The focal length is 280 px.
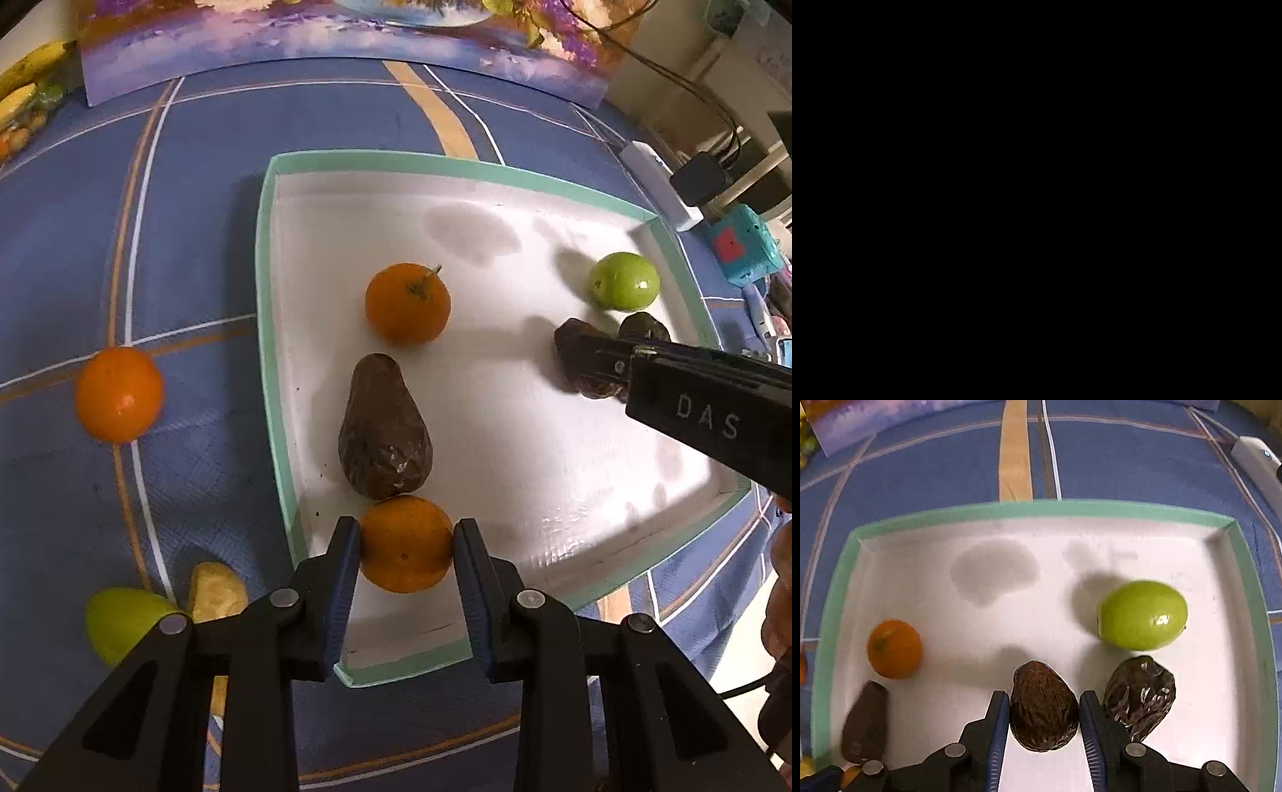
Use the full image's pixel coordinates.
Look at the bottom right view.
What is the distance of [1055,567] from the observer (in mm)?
176

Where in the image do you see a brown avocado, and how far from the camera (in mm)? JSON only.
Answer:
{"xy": [866, 723], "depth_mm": 120}

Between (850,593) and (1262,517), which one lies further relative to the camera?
(1262,517)

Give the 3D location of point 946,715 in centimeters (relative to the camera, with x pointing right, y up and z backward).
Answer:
(-5.6, -6.9, -14.3)

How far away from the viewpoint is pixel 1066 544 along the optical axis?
0.183 metres

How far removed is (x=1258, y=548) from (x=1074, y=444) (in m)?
0.185

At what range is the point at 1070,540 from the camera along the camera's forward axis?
0.603 feet

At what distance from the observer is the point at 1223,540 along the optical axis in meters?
0.168

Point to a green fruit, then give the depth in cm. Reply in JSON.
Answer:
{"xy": [1141, 615], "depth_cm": 12.7}

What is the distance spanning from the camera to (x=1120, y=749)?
74 mm

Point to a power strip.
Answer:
[1273, 484]

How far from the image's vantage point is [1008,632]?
161 millimetres

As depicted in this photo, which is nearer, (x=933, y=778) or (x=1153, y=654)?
(x=933, y=778)

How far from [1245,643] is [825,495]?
1.430 ft

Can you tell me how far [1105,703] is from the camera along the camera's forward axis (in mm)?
122

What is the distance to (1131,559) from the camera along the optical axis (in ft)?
0.578

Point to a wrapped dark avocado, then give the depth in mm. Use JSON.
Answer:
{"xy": [1140, 694], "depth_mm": 114}

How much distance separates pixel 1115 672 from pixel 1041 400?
309 mm

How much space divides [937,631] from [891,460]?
214mm

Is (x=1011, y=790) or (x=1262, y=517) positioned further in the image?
(x=1262, y=517)

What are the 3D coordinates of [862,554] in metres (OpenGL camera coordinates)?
(-0.139, 0.037, -0.180)
